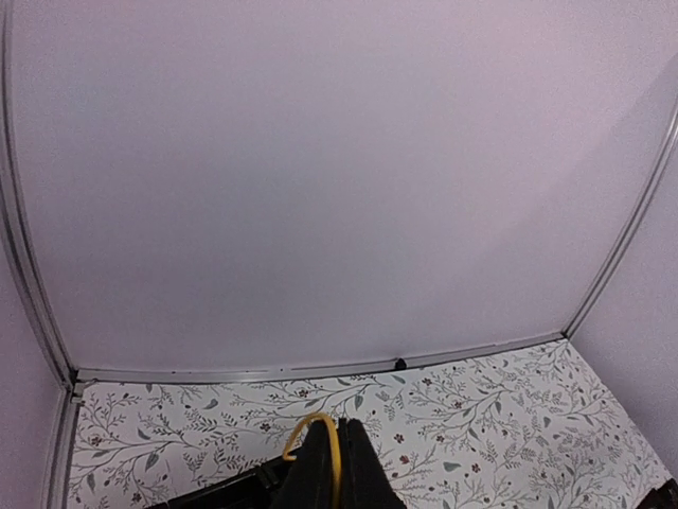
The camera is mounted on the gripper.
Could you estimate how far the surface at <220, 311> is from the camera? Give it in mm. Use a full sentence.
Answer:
The camera is separated from the surface at <220, 311> by 510 millimeters.
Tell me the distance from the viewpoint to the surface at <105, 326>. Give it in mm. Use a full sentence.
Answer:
From the lens, the surface at <105, 326> is about 466 millimeters away.
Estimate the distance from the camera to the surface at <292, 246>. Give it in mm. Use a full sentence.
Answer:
The distance between the lens and the surface at <292, 246> is 483 millimeters.
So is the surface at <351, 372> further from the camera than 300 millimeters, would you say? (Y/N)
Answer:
Y
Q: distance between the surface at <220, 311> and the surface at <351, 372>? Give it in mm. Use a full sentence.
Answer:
As the crow flies, the surface at <220, 311> to the surface at <351, 372> is 265 millimeters.
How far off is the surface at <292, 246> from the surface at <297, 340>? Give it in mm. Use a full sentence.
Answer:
From the surface at <297, 340> to the surface at <292, 246> it is 188 millimeters.
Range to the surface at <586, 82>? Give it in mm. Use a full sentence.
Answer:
Seen from the camera, the surface at <586, 82> lies at a depth of 451 millimeters.
